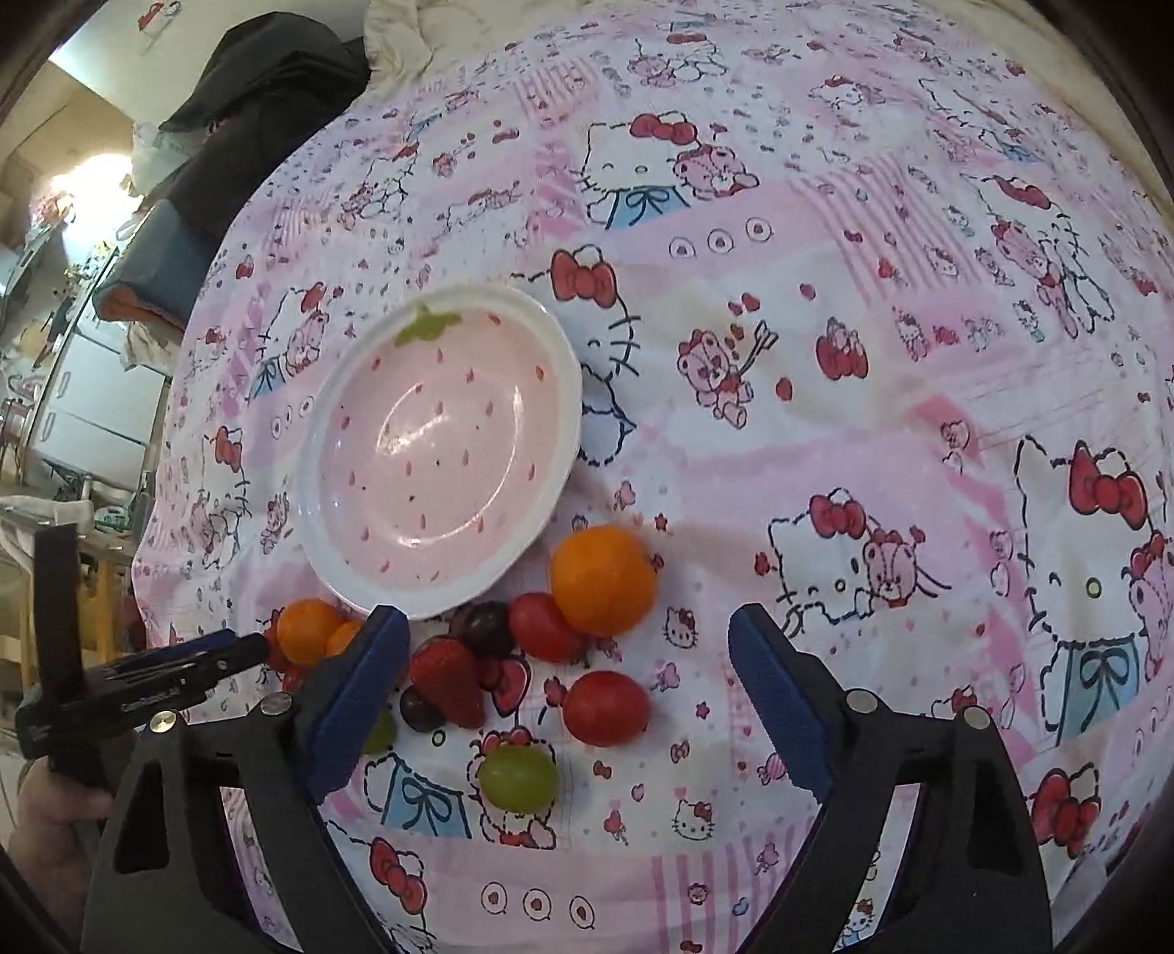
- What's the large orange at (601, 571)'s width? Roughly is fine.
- 4cm.
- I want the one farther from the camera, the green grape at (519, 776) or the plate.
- The plate.
